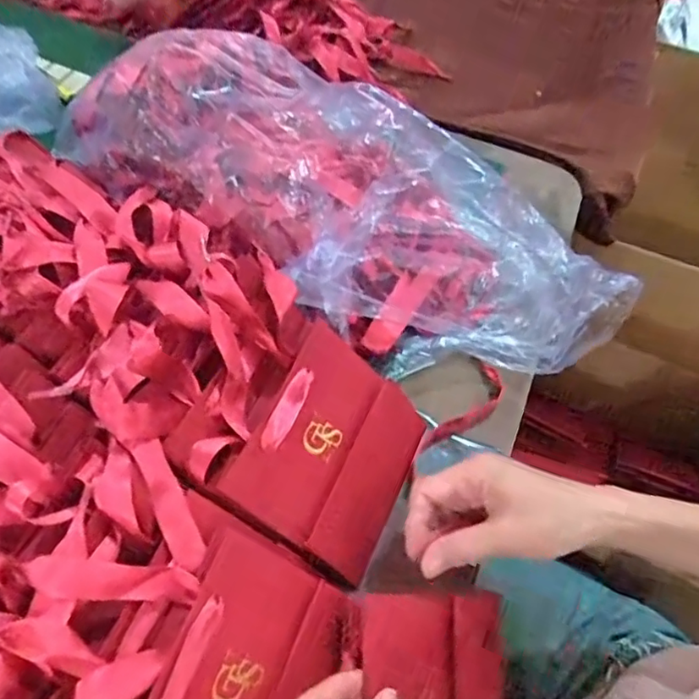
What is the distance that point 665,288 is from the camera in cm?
73.2

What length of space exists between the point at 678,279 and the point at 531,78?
0.507m

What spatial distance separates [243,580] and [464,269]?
0.304 metres

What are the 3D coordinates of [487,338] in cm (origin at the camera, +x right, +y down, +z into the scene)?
(12.2, -1.0, 51.8)

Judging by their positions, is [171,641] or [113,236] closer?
[171,641]

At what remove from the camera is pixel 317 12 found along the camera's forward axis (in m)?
0.720

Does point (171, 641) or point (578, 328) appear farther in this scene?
point (578, 328)

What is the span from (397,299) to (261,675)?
0.927ft

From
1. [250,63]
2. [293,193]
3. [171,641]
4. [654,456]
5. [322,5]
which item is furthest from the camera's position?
[654,456]

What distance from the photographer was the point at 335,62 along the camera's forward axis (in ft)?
2.219

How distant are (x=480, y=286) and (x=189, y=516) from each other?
28.5 cm

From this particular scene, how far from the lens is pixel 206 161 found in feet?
1.588

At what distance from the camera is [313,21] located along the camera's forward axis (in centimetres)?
72.2

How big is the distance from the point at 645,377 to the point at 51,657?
2.630 feet

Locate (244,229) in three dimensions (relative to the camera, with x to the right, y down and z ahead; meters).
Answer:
(-0.086, -0.097, 0.474)

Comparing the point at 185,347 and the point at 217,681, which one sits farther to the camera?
the point at 185,347

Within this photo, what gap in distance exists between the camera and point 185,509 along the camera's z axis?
0.340 metres

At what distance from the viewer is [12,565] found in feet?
0.961

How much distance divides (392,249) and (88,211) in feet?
0.736

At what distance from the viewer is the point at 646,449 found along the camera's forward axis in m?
0.874

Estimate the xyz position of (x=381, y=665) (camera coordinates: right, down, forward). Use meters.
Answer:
(0.020, 0.197, 0.364)

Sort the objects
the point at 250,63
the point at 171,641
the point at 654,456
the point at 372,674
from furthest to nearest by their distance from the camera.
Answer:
the point at 654,456, the point at 250,63, the point at 372,674, the point at 171,641

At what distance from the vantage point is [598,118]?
1052 millimetres
